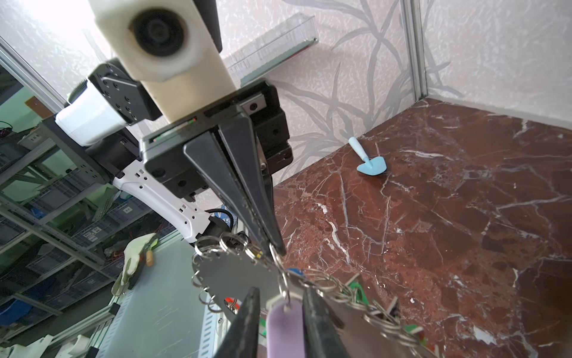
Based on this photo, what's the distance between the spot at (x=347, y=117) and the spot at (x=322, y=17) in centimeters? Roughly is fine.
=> Just about 30 cm.
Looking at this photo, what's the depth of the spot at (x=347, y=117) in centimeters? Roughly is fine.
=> Looks like 75 cm.
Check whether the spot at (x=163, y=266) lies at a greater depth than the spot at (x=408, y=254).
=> yes
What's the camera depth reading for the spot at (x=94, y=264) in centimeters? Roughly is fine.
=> Approximately 225 cm.
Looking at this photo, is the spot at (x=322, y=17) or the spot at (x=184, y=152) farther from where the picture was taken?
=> Probably the spot at (x=322, y=17).
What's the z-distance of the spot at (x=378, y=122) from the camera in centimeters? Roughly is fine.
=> The depth is 77 cm.
